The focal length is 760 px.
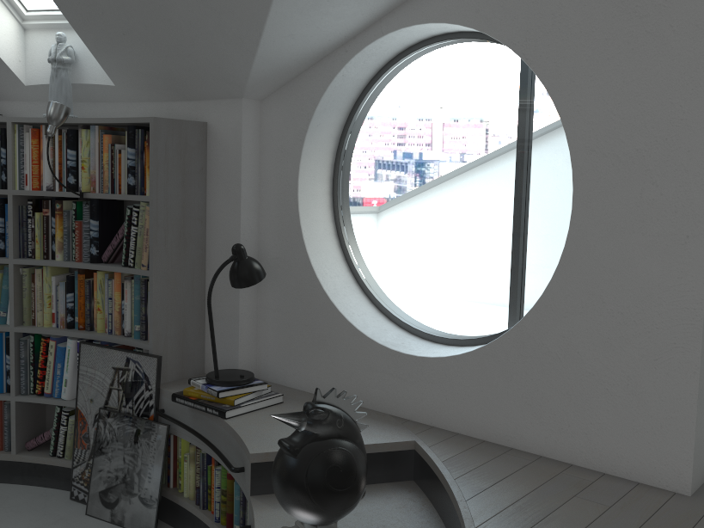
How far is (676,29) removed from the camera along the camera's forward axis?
261 cm

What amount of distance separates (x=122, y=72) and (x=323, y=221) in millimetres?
1340

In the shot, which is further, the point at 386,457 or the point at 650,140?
the point at 386,457

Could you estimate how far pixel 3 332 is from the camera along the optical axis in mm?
4374

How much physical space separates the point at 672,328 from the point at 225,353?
2.30 meters

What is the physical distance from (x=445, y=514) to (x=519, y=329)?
0.79 meters

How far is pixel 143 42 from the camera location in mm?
3738

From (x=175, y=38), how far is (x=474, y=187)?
2030cm

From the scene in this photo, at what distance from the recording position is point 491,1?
3.07 meters

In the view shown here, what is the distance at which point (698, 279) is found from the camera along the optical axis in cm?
263

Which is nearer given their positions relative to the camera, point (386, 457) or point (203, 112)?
point (386, 457)

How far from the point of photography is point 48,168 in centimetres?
417

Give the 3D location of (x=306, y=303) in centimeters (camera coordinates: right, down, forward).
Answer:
(-23, 20, 386)

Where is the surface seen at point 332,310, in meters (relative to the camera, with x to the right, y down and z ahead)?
(-0.10, 0.23, 3.75)

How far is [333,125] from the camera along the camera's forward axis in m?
3.89

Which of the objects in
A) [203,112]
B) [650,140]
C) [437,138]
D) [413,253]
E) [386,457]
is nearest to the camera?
[650,140]

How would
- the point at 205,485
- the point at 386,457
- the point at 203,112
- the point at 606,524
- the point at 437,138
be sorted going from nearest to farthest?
the point at 606,524
the point at 386,457
the point at 205,485
the point at 203,112
the point at 437,138

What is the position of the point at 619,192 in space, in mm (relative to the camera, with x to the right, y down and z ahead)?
(987, -265, 2783)

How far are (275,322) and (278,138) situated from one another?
3.12ft

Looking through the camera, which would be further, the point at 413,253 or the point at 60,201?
the point at 413,253

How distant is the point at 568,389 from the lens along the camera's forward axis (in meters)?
2.97

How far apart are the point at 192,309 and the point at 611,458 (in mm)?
2260

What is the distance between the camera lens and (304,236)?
3.85 metres
